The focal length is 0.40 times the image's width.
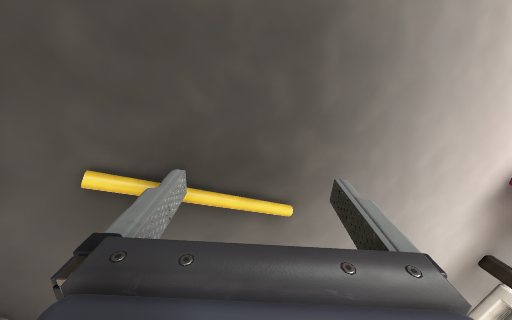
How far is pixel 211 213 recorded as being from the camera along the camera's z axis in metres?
0.203

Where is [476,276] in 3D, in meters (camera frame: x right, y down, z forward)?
(0.731, 0.386, 0.707)

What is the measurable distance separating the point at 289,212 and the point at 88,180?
173mm

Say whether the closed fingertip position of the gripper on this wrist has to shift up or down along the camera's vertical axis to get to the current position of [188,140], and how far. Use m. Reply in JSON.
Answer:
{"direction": "up", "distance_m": 0.035}

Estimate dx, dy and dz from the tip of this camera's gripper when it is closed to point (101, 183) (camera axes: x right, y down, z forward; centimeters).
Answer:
(-10.7, -0.4, -1.9)

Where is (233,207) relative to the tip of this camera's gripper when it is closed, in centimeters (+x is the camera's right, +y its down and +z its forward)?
(-2.3, 2.3, 3.1)

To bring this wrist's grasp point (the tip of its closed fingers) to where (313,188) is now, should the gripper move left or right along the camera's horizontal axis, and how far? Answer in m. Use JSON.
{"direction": "right", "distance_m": 0.061}

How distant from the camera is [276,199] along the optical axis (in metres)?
0.225

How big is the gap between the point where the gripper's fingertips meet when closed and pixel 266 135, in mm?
48

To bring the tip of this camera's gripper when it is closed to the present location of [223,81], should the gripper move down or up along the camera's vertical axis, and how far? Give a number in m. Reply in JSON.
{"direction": "up", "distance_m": 0.077}

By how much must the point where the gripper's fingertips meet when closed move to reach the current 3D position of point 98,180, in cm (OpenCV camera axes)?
(-10.8, -0.6, -1.9)

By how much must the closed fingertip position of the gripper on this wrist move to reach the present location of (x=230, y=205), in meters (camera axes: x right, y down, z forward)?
(-0.026, 0.021, 0.029)

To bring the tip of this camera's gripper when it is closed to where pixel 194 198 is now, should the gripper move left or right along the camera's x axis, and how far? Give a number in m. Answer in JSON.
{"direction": "left", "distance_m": 0.053}

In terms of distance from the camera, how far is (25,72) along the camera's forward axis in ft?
0.380

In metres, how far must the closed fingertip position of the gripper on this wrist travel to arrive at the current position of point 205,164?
0.050

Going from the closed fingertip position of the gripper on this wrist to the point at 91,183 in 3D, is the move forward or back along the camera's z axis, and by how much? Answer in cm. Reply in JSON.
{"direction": "back", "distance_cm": 2.1}

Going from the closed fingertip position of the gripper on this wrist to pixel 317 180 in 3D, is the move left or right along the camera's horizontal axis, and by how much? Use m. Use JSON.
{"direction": "right", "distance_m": 0.065}

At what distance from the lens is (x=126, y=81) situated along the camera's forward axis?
134 millimetres
